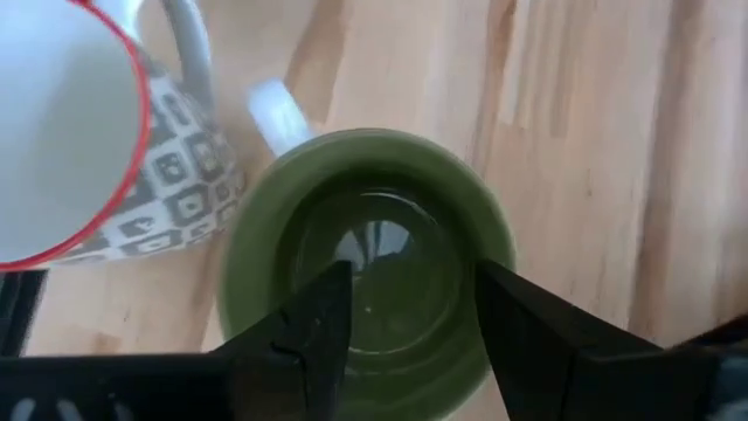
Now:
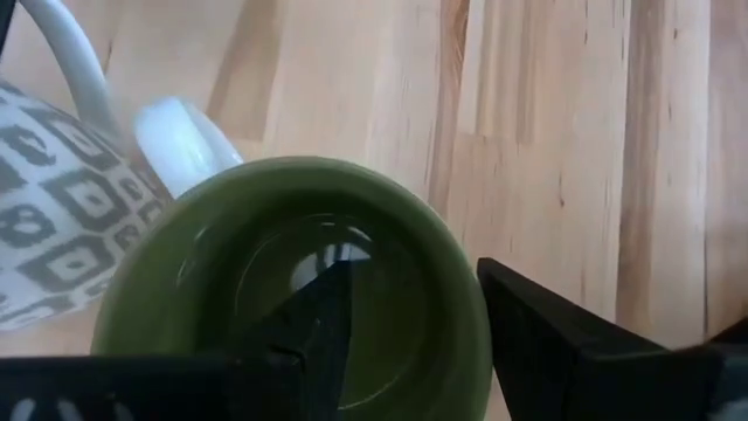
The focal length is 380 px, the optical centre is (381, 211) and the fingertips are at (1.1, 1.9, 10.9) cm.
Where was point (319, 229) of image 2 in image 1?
[369, 201]
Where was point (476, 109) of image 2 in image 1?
[515, 102]
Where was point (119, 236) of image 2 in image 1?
[219, 190]
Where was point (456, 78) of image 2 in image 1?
[499, 74]
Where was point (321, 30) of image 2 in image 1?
[382, 27]
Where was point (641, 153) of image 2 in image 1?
[667, 150]
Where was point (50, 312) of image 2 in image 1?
[168, 243]
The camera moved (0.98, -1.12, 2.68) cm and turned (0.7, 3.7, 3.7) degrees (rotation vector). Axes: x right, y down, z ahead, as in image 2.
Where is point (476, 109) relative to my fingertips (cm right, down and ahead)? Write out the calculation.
In image 1: (515, 102)
Lens distortion: small
With the camera's turn undone = (515, 102) rotated by (-0.7, -3.7, -3.7) degrees = (481, 102)
Shift in y = 102 − 109 = -7 px, too small to triangulate
Depth by eye ≈ 19.2 cm
Right of the camera = (x − centre x) × depth ÷ focal length = (476 − 381) × 19.2 ÷ 380 = 4.8 cm
Down from the camera = (y − centre y) × depth ÷ focal length = (109 − 211) × 19.2 ÷ 380 = -5.2 cm
From the fingertips = (right, down, depth) − fingertips = (4.8, -5.2, 19.2) − (1.1, 1.9, 10.9) = (3.7, -7.1, 8.3) cm
Is that point where the fingertips would close? no
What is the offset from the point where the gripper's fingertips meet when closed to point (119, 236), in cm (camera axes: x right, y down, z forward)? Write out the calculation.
In image 1: (219, 190)
Lens distortion: small
With the camera's turn undone = (219, 190) rotated by (-0.7, -3.7, -3.7) degrees = (188, 206)
Shift in x = 188 − 119 = 69 px
Pixels from centre = 188 − 381 = -193 px
Depth = (focal length × move right − pixels from centre × move ahead) ÷ shift = (380 × 0.98 − (-193) × 2.68) ÷ 69 = (372.4 − (-517.24)) ÷ 69 = 889.64 ÷ 69 = 12.9 cm
Right of the camera = (x − centre x) × depth ÷ focal length = (119 − 381) × 12.9 ÷ 380 = -8.9 cm
Down from the camera = (y − centre y) × depth ÷ focal length = (236 − 211) × 12.9 ÷ 380 = 0.8 cm
From the fingertips = (right, down, depth) − fingertips = (-8.9, 0.8, 12.9) − (1.1, 1.9, 10.9) = (-10.0, -1.1, 2.0) cm
Is that point where the fingertips would close? no
